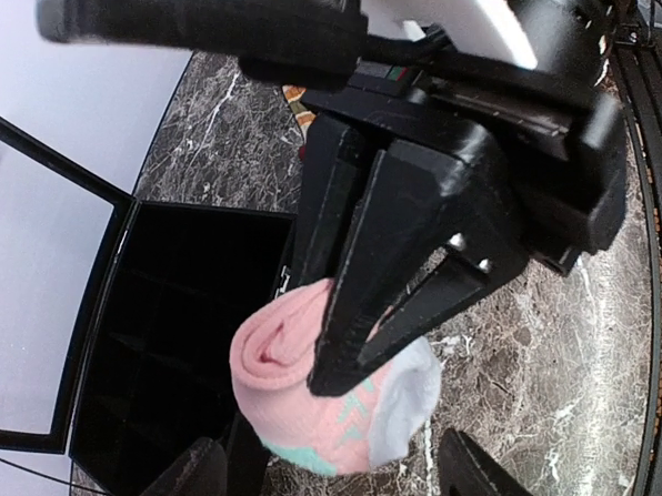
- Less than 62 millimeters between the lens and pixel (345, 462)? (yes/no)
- No.
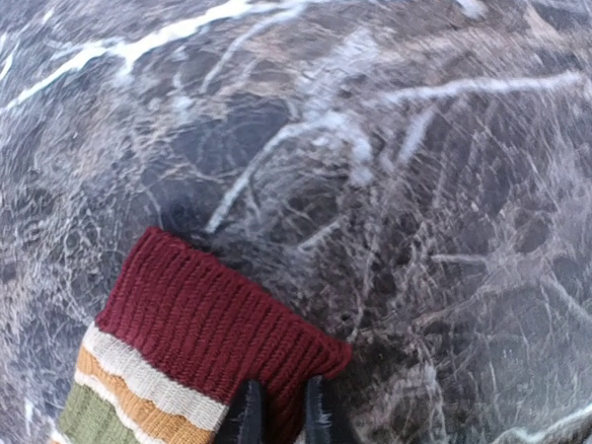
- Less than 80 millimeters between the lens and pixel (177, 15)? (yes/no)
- No.
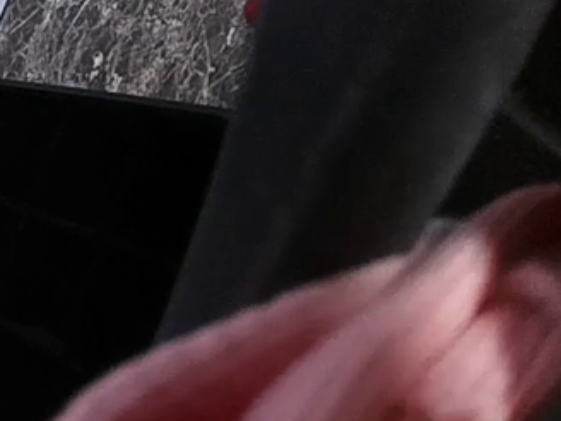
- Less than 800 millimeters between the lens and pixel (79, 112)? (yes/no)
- Yes.
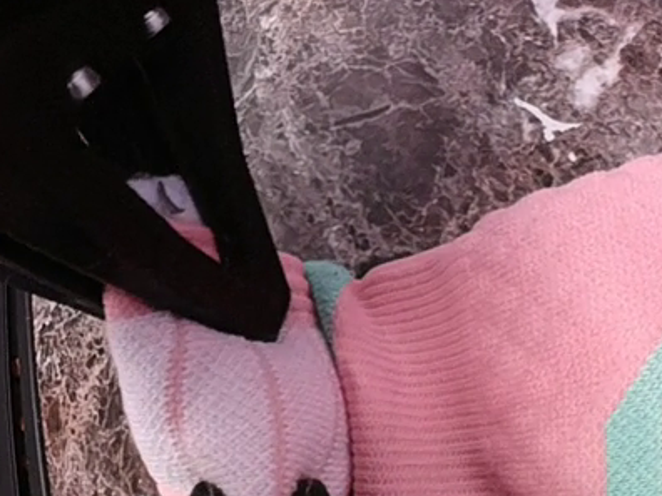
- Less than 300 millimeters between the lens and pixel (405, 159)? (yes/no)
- Yes.
